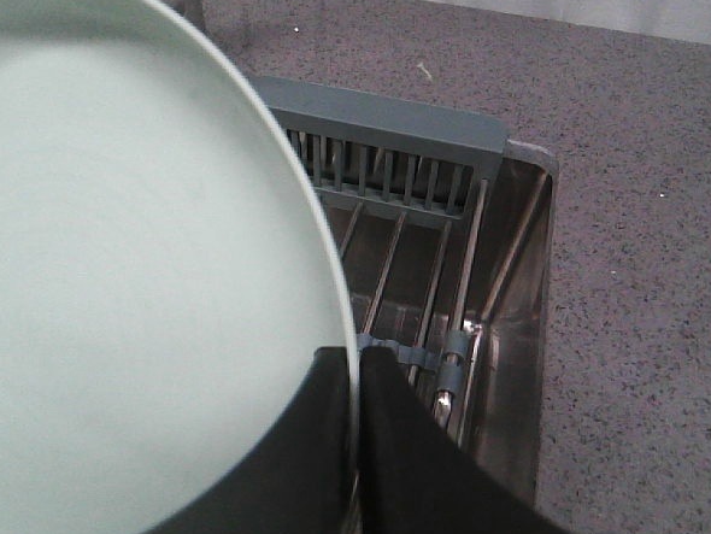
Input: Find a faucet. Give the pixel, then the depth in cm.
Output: not in frame
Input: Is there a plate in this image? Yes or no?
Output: yes
